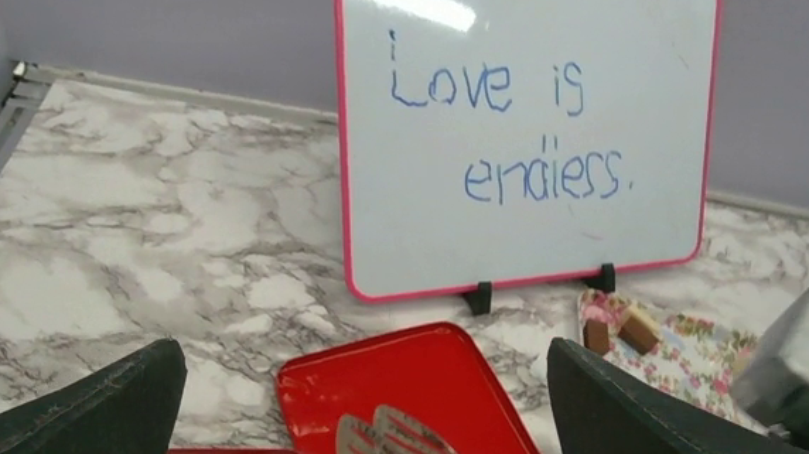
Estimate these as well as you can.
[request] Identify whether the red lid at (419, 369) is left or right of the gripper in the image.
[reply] right
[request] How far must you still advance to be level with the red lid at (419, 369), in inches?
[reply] ~7.7 inches
